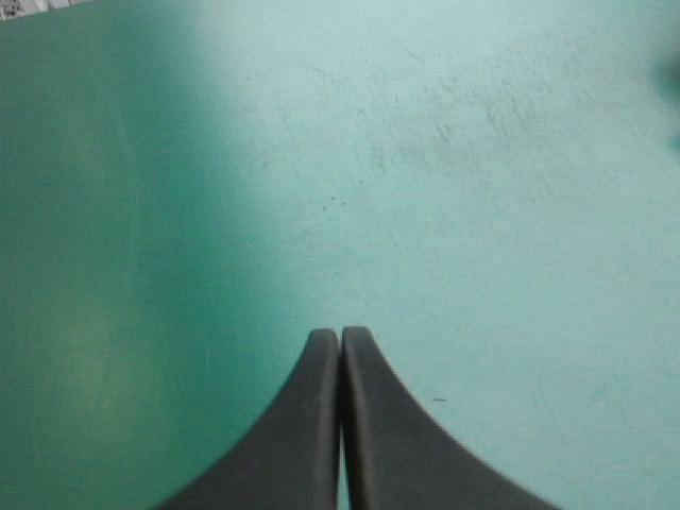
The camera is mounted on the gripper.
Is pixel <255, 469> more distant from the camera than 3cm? Yes
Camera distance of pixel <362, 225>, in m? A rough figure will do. 0.43m
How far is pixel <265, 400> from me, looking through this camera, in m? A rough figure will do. 0.35m
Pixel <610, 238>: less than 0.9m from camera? Yes
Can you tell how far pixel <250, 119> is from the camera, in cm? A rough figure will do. 53cm
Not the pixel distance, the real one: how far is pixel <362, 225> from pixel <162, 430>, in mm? 208mm
